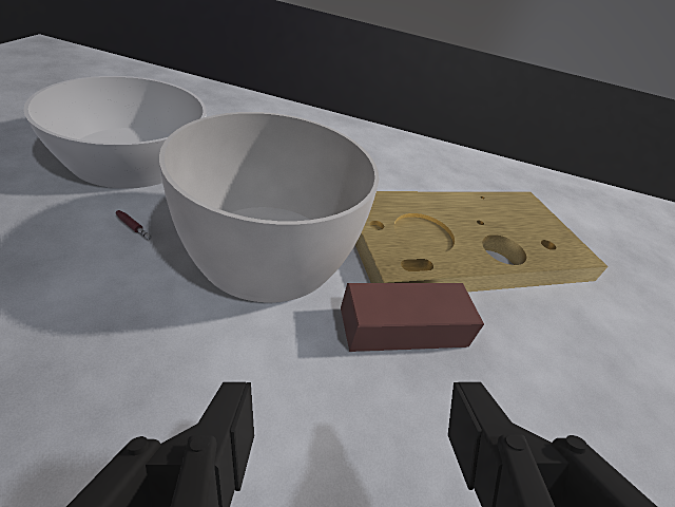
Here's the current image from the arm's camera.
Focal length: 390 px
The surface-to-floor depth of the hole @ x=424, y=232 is 4mm.
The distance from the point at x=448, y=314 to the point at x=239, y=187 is 200mm.
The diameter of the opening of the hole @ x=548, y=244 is 14mm.
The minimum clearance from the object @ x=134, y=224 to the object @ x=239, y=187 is 31mm.
